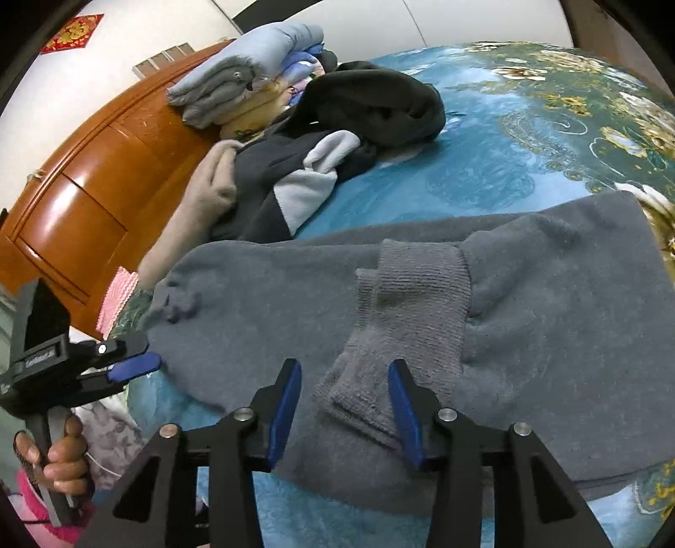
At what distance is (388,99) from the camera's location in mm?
243

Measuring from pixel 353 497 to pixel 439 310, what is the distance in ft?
0.402

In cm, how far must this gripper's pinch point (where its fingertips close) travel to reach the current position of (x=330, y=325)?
5.6

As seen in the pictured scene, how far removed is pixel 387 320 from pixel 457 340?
4.0 cm

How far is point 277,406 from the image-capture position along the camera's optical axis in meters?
0.083

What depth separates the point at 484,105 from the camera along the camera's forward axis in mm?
297

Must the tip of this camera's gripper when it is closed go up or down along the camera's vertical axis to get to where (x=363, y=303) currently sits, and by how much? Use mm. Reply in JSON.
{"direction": "up", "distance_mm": 32}

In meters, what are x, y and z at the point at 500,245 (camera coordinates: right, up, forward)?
(0.094, 0.029, 0.129)

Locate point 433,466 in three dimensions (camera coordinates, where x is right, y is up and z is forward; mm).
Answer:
(28, -51, 62)

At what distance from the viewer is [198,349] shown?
0.706 ft

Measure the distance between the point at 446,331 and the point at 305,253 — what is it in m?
0.134

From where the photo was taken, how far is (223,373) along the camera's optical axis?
0.196m

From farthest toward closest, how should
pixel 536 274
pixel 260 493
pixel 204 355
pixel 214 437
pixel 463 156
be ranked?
1. pixel 463 156
2. pixel 204 355
3. pixel 260 493
4. pixel 536 274
5. pixel 214 437

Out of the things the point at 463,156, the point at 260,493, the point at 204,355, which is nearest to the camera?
the point at 260,493

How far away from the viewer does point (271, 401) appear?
86 millimetres

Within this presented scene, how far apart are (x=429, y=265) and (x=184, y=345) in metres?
0.229

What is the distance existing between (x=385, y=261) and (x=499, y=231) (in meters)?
0.077

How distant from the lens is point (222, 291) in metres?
0.234

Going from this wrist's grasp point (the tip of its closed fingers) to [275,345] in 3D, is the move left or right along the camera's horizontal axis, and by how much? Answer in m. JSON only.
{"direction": "left", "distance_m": 0.051}

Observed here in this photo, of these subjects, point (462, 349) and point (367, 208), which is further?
point (367, 208)

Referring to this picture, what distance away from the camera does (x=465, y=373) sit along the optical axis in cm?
12.0

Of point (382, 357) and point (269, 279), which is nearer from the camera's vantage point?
point (382, 357)

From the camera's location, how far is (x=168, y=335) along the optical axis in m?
0.230

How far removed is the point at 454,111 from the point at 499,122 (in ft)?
0.315

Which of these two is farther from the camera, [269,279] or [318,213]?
[318,213]

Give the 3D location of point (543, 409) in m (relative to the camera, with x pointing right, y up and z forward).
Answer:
(0.106, -0.060, 0.096)

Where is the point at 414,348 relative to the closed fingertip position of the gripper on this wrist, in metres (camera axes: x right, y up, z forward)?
(0.038, 0.009, 0.001)
